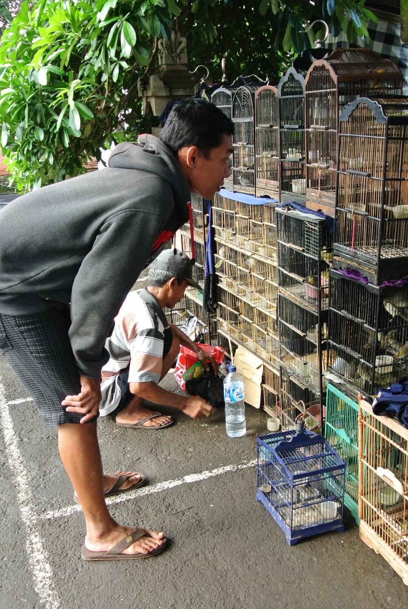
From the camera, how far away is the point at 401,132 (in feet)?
9.88

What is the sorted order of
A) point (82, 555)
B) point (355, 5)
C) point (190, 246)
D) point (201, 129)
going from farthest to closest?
point (190, 246) → point (355, 5) → point (82, 555) → point (201, 129)

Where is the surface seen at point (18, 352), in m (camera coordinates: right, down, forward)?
(-0.87, 0.23, 2.61)

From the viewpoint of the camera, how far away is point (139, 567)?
294 centimetres

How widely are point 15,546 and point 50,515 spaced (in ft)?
0.96

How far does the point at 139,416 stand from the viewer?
4452mm

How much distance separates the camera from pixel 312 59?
381 cm

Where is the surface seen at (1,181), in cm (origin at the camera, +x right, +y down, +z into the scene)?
(-824, -498, 2289)

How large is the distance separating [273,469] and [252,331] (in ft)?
5.21

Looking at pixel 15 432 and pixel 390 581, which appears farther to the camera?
pixel 15 432

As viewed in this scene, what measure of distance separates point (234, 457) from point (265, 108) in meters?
2.56

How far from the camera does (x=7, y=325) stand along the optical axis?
253cm

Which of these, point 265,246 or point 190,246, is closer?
point 265,246

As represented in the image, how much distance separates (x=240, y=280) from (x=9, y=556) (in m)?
2.73

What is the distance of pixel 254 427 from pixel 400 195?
2033 millimetres

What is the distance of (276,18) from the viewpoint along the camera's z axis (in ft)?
15.9

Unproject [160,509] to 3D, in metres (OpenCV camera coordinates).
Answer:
(-0.27, 1.27, 3.43)

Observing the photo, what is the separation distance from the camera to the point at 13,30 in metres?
5.08

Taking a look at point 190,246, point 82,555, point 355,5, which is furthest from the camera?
point 190,246

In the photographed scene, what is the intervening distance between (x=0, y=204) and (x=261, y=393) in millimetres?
16426

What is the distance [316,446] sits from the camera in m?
3.34

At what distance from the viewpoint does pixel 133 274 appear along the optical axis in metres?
2.25

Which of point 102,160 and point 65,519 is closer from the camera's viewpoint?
point 65,519
